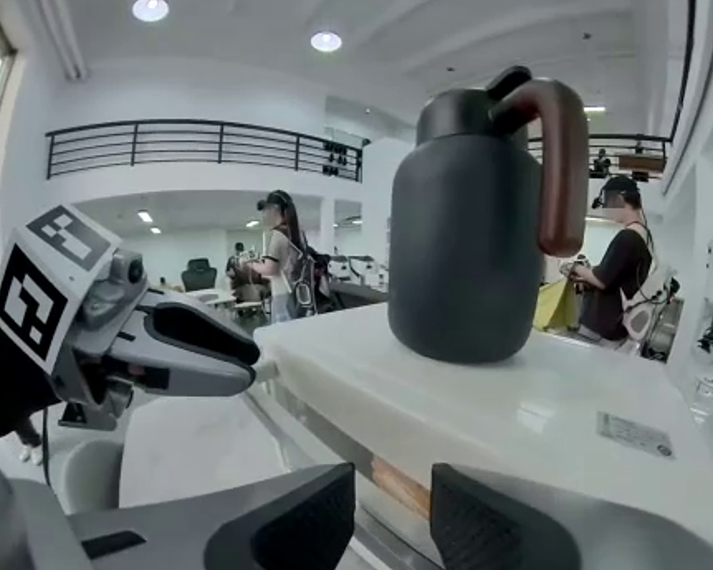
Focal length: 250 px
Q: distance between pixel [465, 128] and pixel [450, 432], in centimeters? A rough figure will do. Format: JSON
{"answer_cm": 20}
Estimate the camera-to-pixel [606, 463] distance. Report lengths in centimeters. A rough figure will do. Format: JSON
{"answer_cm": 6}
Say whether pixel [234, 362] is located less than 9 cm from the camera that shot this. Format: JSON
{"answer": false}
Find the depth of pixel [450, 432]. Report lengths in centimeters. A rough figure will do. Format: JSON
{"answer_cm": 10}
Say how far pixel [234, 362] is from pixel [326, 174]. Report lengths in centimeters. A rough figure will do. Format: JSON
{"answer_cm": 571}
